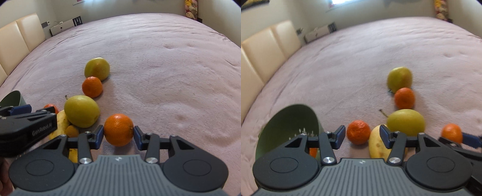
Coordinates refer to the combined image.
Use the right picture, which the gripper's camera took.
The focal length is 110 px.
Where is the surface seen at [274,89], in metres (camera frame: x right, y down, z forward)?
(-0.567, -0.076, 0.566)

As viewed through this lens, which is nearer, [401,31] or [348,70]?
[348,70]

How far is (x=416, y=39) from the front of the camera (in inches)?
18.30

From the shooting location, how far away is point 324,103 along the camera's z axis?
12.46 inches

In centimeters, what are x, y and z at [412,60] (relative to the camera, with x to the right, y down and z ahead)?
(17.4, -13.9, 34.0)

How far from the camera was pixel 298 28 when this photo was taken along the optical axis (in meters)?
1.39

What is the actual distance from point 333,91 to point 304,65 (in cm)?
45.3

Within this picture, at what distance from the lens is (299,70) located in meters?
0.61

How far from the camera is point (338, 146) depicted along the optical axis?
0.10 metres

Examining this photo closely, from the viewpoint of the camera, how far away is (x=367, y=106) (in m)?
0.27

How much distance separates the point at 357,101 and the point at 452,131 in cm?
22.2

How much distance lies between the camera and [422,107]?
21.7cm

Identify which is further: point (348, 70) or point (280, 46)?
point (280, 46)

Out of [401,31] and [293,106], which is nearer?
[293,106]

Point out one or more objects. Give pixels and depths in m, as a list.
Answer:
- pear [406, 122]: 0.162 m
- green colander [286, 120]: 0.233 m
- yellow-green apple [399, 79]: 0.238 m
- bed [346, 63]: 0.455 m
- banana [377, 144]: 0.171 m
- mandarin [358, 132]: 0.192 m

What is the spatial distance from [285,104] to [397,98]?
0.43 metres

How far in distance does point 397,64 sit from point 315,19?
216.3 cm

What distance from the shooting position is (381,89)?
290 mm
